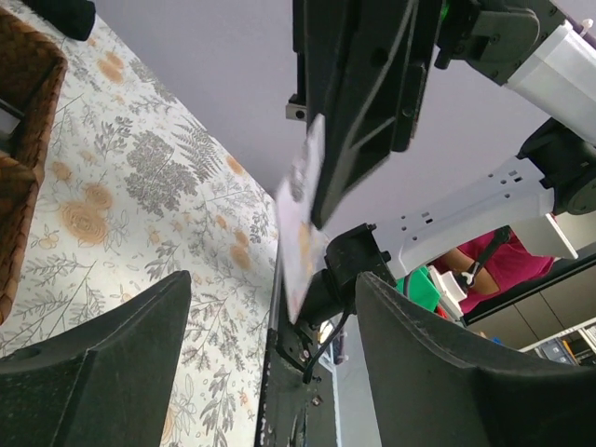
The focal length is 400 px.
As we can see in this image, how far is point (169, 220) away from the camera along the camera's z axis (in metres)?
0.445

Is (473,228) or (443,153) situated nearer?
(473,228)

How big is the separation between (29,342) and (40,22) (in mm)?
401

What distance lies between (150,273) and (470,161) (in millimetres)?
625

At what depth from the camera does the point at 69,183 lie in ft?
1.156

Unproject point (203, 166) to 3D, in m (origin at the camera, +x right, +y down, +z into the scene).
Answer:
(-0.141, -0.085, 0.592)

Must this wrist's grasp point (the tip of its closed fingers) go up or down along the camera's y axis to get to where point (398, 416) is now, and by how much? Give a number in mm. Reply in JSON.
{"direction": "down", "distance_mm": 27}

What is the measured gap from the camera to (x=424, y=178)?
2.569 feet

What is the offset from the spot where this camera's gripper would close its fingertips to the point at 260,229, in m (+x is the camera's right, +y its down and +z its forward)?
(-0.051, -0.011, 0.478)

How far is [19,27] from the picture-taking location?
294 mm

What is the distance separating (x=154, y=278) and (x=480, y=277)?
5.076 ft

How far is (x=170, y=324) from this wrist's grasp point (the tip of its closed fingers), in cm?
4.3

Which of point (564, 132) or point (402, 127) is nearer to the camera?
point (402, 127)

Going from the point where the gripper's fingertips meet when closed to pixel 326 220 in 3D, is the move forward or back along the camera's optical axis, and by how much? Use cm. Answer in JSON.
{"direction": "forward", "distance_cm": 4.5}

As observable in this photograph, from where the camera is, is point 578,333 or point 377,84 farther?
point 578,333

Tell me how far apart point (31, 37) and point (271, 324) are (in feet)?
1.231

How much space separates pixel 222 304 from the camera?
17.18 inches

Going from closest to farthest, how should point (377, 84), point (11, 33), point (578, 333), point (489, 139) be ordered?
point (377, 84) → point (11, 33) → point (489, 139) → point (578, 333)

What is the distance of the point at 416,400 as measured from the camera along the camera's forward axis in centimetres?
8.6

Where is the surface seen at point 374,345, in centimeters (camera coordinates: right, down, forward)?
(2.3, 3.7, 12.1)

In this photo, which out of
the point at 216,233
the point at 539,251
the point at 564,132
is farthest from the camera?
the point at 539,251

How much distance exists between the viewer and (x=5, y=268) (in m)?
0.193

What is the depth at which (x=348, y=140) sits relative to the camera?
189 millimetres

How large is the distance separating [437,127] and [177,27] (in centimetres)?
47.3

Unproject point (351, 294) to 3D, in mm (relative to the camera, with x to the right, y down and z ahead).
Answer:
(66, 88, 498)

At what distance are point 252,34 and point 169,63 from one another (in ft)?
0.487

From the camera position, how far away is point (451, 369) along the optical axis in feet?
0.229
